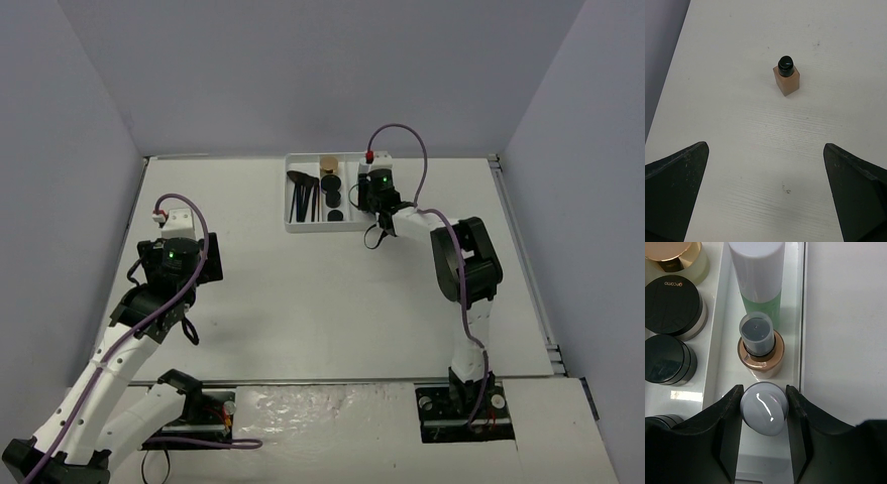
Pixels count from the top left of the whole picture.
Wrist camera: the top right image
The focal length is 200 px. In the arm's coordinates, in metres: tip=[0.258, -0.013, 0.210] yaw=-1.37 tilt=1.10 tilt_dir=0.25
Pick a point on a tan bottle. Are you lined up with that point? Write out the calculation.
Tan bottle: pixel (787, 81)
Where the gripper would land if it went straight down: (780, 157)
Error right in the image: about 0.015 m
Error up in the image: about 0.111 m
Image right, in the arm's axes = (cos(yaw), sin(yaw)) = (cos(-1.37), sin(-1.37)) = (0.199, -0.980)
Image up, in the arm's axes = (-sin(yaw), cos(yaw)) = (0.980, 0.199)
Move = error right * image right + error up * image up = 0.015 * (0.199, -0.980) + 0.111 * (0.980, 0.199) = (0.112, 0.007) m
Goal = tip + move = (0.258, -0.013) + (0.112, 0.007) = (0.370, -0.006) m
Length of the move = sqrt(0.112^2 + 0.007^2) = 0.112 m
Lined up (within 0.02 m)? 0.112 >= 0.02, so no
